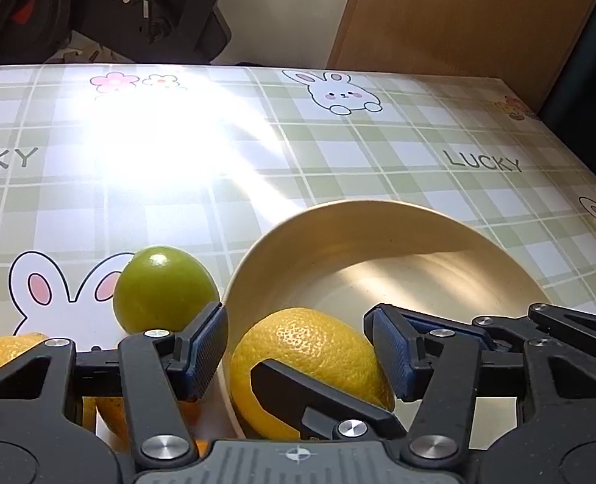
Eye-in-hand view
Tell me how far it is between the surface at 387,84 and the surface at 130,144. No need to be exact. Use a full sentence.
The direct distance between the surface at 387,84 and the surface at 130,144 works out to 27 centimetres.
Tell me how far it is between the surface at 395,104 and the surface at 33,122. No need to be exact. Use a full sentence.
The direct distance between the surface at 395,104 and the surface at 33,122 works out to 31 centimetres.
Tell me how far it is between the surface at 384,402 and the surface at 495,89. No need to be exact. Use a full sentence.
The direct distance between the surface at 384,402 and the surface at 495,89 works out to 49 centimetres.
